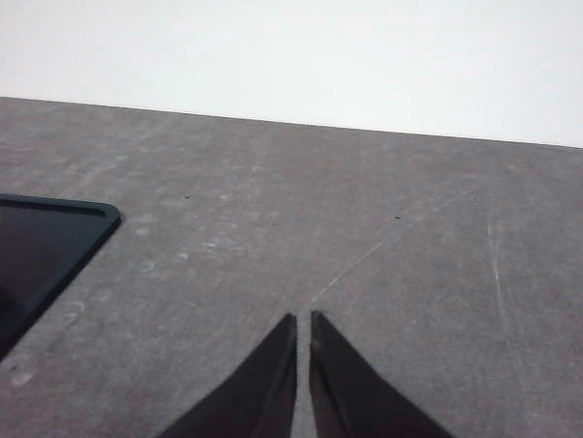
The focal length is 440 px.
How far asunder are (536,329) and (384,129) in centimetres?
44.6

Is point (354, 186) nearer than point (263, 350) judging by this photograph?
No

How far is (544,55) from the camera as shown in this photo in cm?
62.6

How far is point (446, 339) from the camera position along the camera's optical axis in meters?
0.306

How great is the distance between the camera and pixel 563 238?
436 millimetres

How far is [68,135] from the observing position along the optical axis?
23.84 inches

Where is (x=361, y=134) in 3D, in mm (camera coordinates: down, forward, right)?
(-132, 683, 110)

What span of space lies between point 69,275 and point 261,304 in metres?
0.148

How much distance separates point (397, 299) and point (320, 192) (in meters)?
0.190

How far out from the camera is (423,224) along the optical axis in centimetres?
44.5

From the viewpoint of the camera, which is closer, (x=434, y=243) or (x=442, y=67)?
(x=434, y=243)

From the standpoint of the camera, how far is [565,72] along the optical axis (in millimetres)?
633

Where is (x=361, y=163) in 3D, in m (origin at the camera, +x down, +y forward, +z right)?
(-0.073, 0.578, 0.093)

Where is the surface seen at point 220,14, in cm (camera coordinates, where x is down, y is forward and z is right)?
(-29.9, 64.6, -10.3)

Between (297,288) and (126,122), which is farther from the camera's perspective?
(126,122)

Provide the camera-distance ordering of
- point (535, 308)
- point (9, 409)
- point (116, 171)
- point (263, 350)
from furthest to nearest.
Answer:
point (116, 171) → point (535, 308) → point (9, 409) → point (263, 350)

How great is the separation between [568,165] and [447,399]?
0.498 metres

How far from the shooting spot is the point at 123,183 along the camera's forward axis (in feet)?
1.608

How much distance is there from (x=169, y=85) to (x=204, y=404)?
697 mm

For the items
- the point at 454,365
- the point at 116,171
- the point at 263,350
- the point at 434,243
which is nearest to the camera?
the point at 263,350

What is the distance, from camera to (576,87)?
64.2 centimetres

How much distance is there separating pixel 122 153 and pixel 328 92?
32.0 cm

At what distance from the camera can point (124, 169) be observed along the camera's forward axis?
1.710 feet
